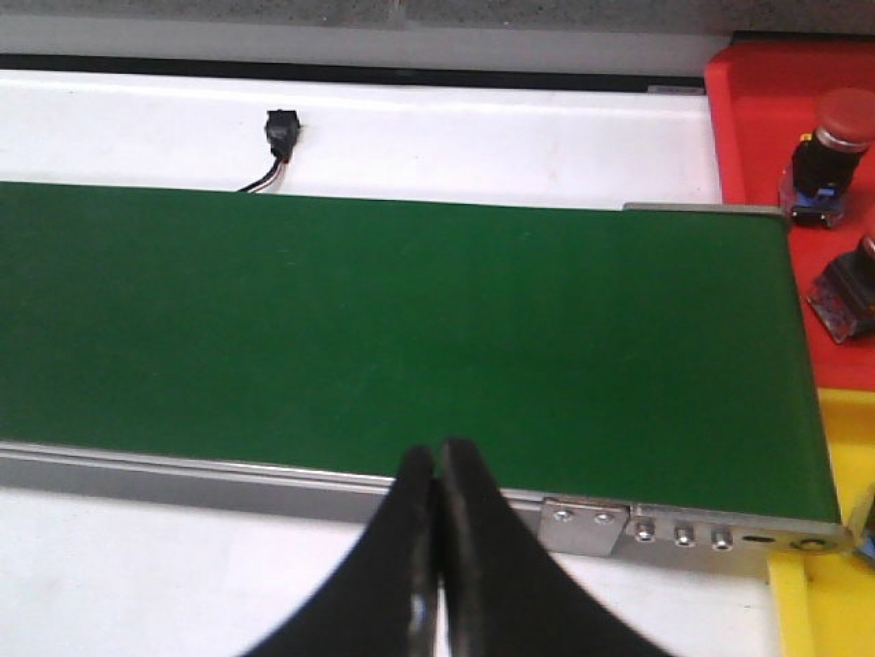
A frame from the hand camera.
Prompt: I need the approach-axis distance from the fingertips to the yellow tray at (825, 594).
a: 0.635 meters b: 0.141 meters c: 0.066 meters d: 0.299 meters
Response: b

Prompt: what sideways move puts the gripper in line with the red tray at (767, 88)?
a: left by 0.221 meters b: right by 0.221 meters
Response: b

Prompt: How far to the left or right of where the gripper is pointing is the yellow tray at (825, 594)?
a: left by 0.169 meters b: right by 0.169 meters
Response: b

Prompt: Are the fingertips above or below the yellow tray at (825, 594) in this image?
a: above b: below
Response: a

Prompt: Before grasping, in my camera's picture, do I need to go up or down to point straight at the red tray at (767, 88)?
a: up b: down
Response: a

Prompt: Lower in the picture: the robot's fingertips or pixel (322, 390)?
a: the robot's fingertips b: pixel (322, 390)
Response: a

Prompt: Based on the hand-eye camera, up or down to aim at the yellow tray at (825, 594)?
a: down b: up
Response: a

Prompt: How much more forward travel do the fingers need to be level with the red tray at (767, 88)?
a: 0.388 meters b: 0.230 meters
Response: a

